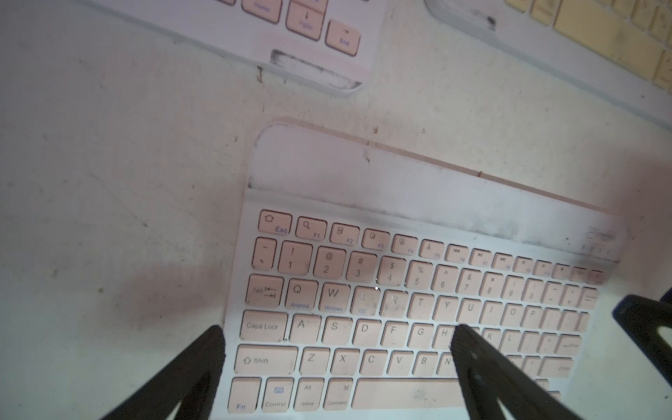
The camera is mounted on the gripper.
What offset, measured in the gripper's frame, separates the fingertips from the white keyboard at pixel column 388, row 248?
27 mm right, 14 mm up, 39 mm forward.
